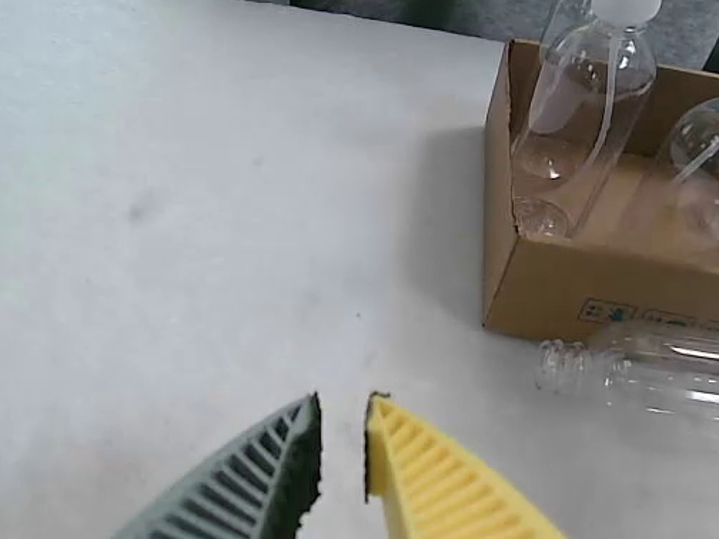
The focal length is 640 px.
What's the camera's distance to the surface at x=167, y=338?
Approximately 0.237 metres

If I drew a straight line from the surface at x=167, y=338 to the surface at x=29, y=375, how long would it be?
Approximately 0.046 metres

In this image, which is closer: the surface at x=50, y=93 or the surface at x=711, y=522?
The surface at x=711, y=522

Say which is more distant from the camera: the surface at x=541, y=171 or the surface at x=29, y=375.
The surface at x=541, y=171

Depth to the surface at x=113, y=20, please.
Approximately 0.390 metres

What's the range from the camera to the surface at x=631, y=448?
Approximately 0.225 metres

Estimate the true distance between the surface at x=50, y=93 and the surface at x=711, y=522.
Approximately 0.346 metres

